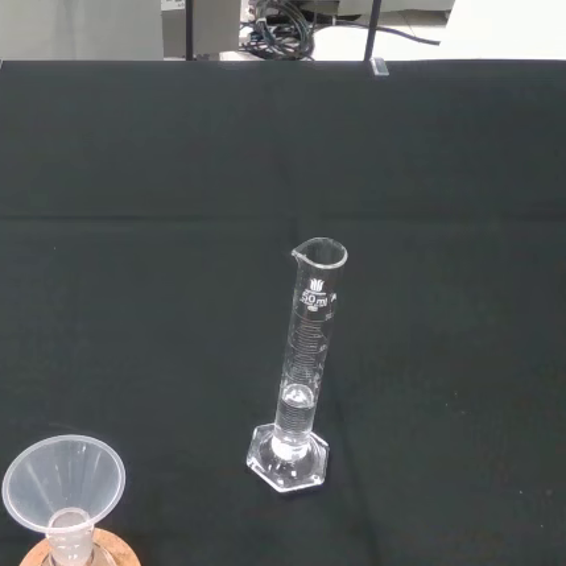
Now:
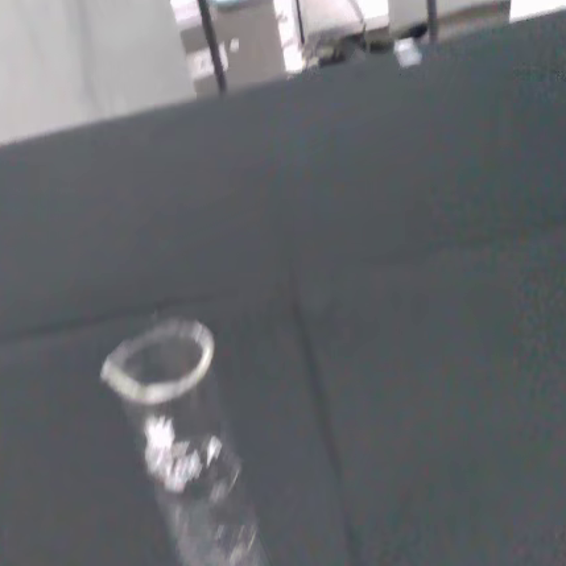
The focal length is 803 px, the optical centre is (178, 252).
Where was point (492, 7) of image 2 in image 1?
[430, 13]
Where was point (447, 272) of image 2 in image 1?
[396, 235]
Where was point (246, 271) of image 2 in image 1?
[261, 206]
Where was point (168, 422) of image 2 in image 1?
[322, 281]
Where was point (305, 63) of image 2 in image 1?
[254, 18]
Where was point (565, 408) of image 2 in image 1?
[456, 328]
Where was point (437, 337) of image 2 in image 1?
[386, 274]
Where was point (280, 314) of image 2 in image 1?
[285, 240]
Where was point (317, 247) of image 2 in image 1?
[311, 200]
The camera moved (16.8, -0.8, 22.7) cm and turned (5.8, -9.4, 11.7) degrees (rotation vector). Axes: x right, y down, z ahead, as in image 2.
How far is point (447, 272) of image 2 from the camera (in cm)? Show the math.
Same point in image 1: (396, 235)
Lens distortion: small
With the camera's turn undone = (396, 235) rotated by (-5.8, 9.4, -11.7) degrees = (544, 257)
Disparity in x = 544 − 447 = 97 px
Pixels from centre = 544 − 178 = 366 px
Depth = (focal length × move right − pixels from centre × move ahead) ÷ disparity = (803 × 16.8 − 366 × 22.7) ÷ 97 = (13490.4 − 8308.2) ÷ 97 = 5182.2 ÷ 97 = 53.4 cm
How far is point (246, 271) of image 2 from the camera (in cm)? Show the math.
Same point in image 1: (261, 206)
Lens distortion: small
With the camera's turn undone = (261, 206) rotated by (-5.8, 9.4, -11.7) degrees = (393, 257)
Disparity in x = 393 − 246 = 147 px
Pixels from centre = 393 − 178 = 215 px
Depth = (focal length × move right − pixels from centre × move ahead) ÷ disparity = (803 × 16.8 − 215 × 22.7) ÷ 147 = (13490.4 − 4880.5) ÷ 147 = 8609.9 ÷ 147 = 58.6 cm
